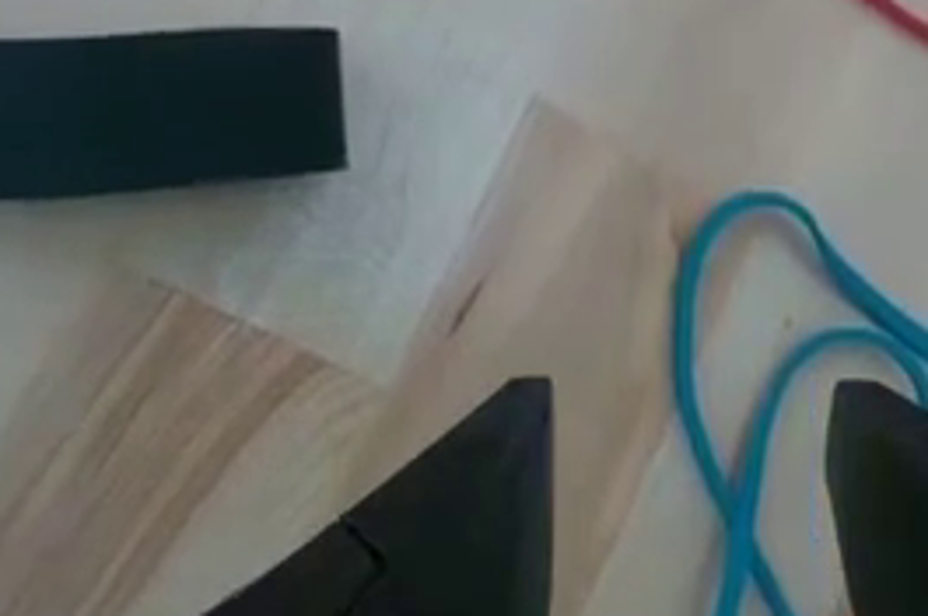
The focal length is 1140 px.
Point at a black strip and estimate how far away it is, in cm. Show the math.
Position in the image: (68, 117)
Endpoints: (105, 41), (111, 191)
Span in the image = √((111 − 105)² + (191 − 41)²) = 150 px
Real span ≈ 1.8 cm
Depth = focal length × real span / span in the image = 1140 × 1.8 / 150 = 13.7 cm
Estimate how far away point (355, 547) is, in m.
0.071
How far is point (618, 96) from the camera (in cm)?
17.8
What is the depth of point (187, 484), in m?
0.156
